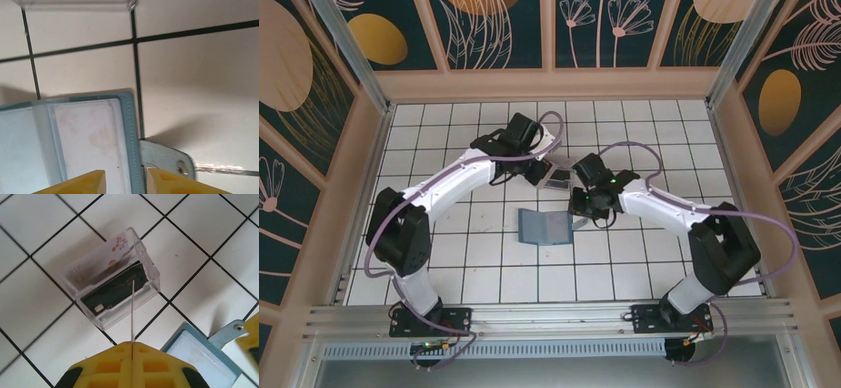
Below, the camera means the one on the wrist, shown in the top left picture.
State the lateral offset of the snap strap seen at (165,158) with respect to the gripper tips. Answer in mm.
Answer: From here, 31mm right.
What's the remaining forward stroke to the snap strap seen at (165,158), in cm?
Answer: 4.9cm ahead.
